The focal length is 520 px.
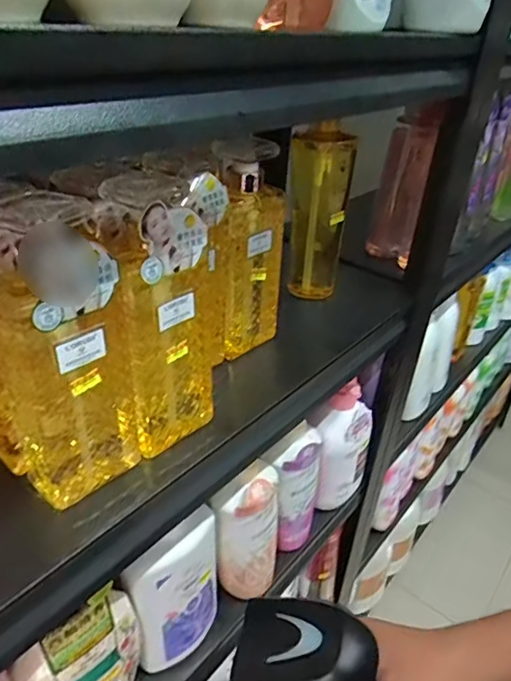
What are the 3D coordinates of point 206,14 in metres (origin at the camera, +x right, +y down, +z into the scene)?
(-0.028, -0.190, 0.304)

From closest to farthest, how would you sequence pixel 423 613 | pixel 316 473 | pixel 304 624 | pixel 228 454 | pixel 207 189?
pixel 304 624, pixel 207 189, pixel 228 454, pixel 316 473, pixel 423 613

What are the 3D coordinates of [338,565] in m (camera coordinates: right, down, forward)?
(0.160, 0.433, 1.006)

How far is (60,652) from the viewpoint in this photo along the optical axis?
0.450m

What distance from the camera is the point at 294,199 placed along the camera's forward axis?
2.139 feet

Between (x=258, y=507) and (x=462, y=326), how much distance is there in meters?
0.766

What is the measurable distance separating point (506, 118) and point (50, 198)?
0.773 m

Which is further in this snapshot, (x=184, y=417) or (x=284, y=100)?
(x=184, y=417)

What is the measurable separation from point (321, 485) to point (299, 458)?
0.442ft

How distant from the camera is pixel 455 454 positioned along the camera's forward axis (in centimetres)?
189.5

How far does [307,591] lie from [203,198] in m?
0.832

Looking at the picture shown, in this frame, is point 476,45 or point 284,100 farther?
point 476,45

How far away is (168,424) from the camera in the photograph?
1.437 feet

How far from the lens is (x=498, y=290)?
4.104 ft

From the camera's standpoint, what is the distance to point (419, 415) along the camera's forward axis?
103.3 cm

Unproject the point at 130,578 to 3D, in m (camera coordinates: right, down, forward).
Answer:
(-0.126, 0.239, 0.526)

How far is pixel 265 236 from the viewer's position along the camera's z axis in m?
0.513

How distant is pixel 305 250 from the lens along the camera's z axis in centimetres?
68.8

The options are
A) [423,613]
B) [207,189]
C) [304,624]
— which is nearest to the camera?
[304,624]

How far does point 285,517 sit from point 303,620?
0.322 metres

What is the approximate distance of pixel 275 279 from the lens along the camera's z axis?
562 mm

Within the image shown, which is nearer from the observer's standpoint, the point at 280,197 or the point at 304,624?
the point at 304,624
